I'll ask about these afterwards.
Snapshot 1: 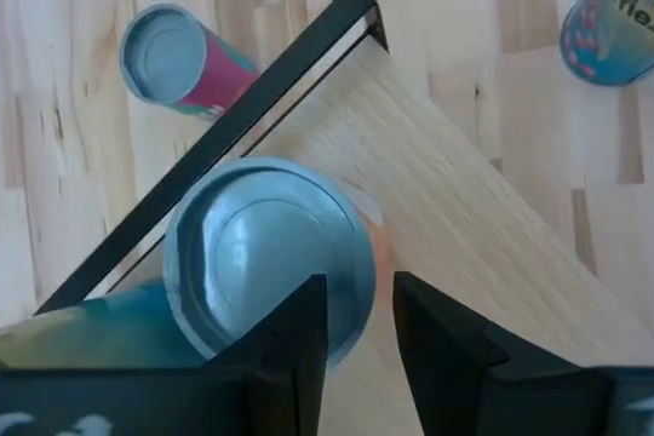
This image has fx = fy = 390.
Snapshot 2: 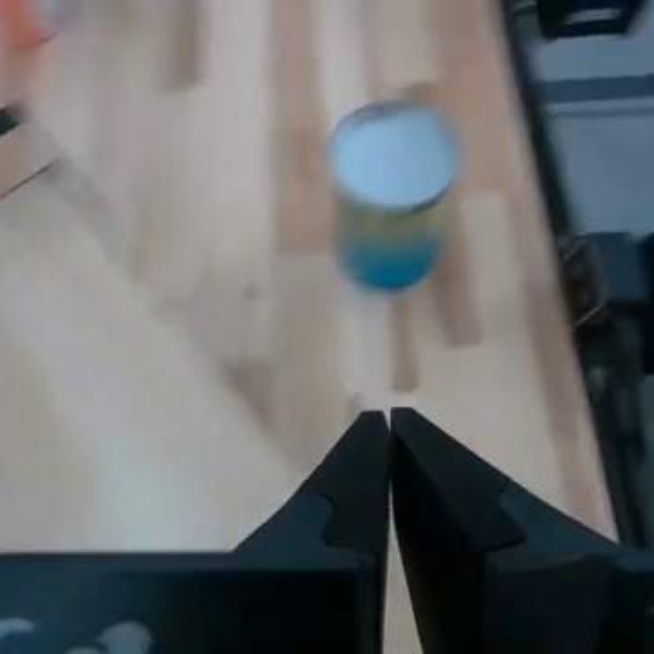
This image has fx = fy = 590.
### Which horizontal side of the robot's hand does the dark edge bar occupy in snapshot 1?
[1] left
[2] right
1

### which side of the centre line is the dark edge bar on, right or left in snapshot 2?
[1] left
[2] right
2

